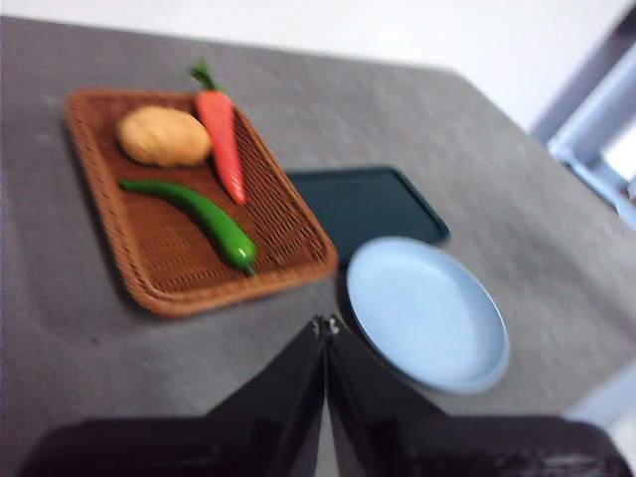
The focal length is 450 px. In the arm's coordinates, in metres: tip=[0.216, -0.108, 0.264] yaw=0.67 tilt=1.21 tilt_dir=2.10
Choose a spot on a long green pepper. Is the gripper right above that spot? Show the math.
Long green pepper: pixel (199, 212)
Where the gripper would land: below the image
Gap right in the image ≈ -0.059 m
Gap up in the image ≈ 0.270 m
Image right, in the arm's axes = (cos(yaw), sin(yaw)) = (cos(0.67), sin(0.67)) = (0.784, 0.621)
Image up, in the arm's axes = (-sin(yaw), cos(yaw)) = (-0.621, 0.784)
Move = gap right × image right + gap up × image up = -0.059 × (0.784, 0.621) + 0.270 × (-0.621, 0.784) = (-0.214, 0.175) m
Goal = tip + move = (0.216, -0.108) + (-0.214, 0.175) = (0.002, 0.067) m
Distance to move = √((-0.214)² + 0.175²) = 0.276 m
Lined up (within 0.02 m)? 0.276 ≥ 0.02, so no
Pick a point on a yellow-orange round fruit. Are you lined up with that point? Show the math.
Yellow-orange round fruit: pixel (164, 135)
Where the gripper would land: below the image
Gap right in the image ≈ -0.113 m
Gap up in the image ≈ 0.339 m
Image right, in the arm's axes = (cos(yaw), sin(yaw)) = (cos(0.67), sin(0.67)) = (0.784, 0.621)
Image up, in the arm's axes = (-sin(yaw), cos(yaw)) = (-0.621, 0.784)
Move = gap right × image right + gap up × image up = -0.113 × (0.784, 0.621) + 0.339 × (-0.621, 0.784) = (-0.299, 0.196) m
Goal = tip + move = (0.216, -0.108) + (-0.299, 0.196) = (-0.083, 0.088) m
Distance to move = √((-0.299)² + 0.196²) = 0.358 m
Lined up (within 0.02 m)? 0.358 ≥ 0.02, so no
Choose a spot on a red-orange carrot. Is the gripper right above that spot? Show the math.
Red-orange carrot: pixel (225, 141)
Where the gripper would land: below the image
Gap right in the image ≈ -0.054 m
Gap up in the image ≈ 0.371 m
Image right, in the arm's axes = (cos(yaw), sin(yaw)) = (cos(0.67), sin(0.67)) = (0.784, 0.621)
Image up, in the arm's axes = (-sin(yaw), cos(yaw)) = (-0.621, 0.784)
Move = gap right × image right + gap up × image up = -0.054 × (0.784, 0.621) + 0.371 × (-0.621, 0.784) = (-0.273, 0.257) m
Goal = tip + move = (0.216, -0.108) + (-0.273, 0.257) = (-0.057, 0.149) m
Distance to move = √((-0.273)² + 0.257²) = 0.375 m
Lined up (within 0.02 m)? 0.375 ≥ 0.02, so no
